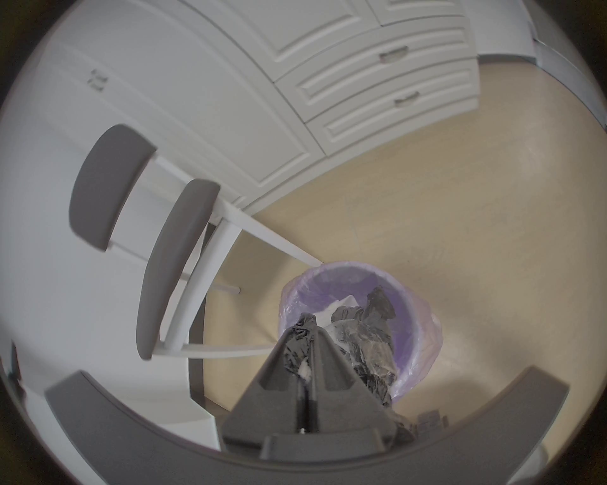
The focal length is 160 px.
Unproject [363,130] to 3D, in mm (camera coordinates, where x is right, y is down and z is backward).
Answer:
(240, -451, -558)

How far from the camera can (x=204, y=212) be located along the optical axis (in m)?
0.21

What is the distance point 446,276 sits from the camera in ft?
1.10

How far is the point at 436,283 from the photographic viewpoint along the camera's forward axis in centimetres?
34.5

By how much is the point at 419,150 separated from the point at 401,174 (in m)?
0.15

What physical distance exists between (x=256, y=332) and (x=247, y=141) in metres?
0.77

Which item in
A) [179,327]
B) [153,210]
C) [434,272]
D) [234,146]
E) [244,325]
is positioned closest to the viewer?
[179,327]

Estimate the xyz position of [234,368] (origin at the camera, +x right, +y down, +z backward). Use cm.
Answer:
(-31.5, 57.6, -60.0)

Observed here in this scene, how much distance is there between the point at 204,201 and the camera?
207mm

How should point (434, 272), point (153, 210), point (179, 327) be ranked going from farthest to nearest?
point (153, 210), point (434, 272), point (179, 327)

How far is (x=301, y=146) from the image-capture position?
0.61m

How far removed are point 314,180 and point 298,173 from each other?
89mm

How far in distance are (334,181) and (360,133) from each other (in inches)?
9.11

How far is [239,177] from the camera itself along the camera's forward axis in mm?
717

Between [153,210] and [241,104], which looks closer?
[241,104]

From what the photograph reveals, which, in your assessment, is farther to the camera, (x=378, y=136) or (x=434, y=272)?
(x=378, y=136)

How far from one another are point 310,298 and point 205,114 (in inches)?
27.06

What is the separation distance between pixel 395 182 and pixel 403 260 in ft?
0.95

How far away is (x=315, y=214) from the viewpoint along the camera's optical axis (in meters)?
0.69

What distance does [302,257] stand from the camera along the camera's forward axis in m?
0.41

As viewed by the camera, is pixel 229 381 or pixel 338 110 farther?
pixel 229 381

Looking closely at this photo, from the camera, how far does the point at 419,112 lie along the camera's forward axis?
1.514 feet

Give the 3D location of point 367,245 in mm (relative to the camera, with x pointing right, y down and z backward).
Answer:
(204, 10, -504)
